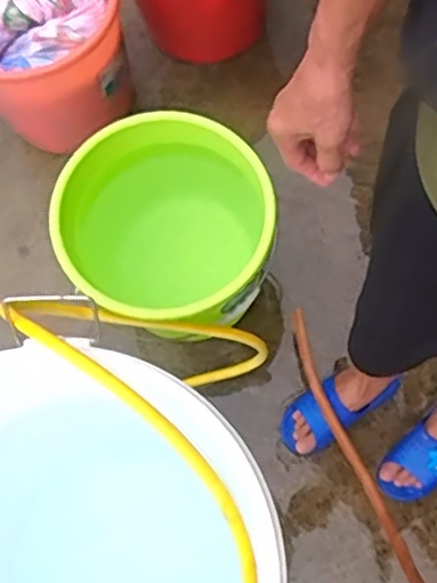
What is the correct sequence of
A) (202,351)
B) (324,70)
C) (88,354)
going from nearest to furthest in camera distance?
(324,70) < (88,354) < (202,351)

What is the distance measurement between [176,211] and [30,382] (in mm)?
527

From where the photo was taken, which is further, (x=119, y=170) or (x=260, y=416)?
(x=260, y=416)

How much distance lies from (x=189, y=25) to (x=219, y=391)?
0.806 m

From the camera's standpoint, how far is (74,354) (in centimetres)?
85.1

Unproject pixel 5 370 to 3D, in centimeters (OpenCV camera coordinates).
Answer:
(-25.5, 9.6, 88.3)

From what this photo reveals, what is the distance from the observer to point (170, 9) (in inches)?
62.21

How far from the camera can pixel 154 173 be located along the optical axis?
1.290 meters

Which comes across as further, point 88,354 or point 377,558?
point 377,558

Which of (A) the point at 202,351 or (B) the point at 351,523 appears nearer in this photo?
(B) the point at 351,523

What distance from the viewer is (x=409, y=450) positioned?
1254 mm

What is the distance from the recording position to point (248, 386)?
1.437 m

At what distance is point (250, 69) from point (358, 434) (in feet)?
2.827

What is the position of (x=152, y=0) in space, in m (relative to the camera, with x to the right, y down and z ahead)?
(-0.137, -0.621, 1.569)

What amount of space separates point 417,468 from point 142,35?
1.125m

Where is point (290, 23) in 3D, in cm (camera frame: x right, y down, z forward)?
(17.3, -63.4, 169.6)

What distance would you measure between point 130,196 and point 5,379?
0.489 meters

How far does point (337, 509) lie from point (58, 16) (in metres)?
1.026

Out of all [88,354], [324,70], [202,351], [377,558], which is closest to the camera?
[324,70]

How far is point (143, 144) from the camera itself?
4.076 feet

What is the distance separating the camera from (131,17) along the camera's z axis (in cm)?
162.1

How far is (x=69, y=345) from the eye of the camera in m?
0.847

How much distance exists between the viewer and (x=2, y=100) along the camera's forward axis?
137.3cm
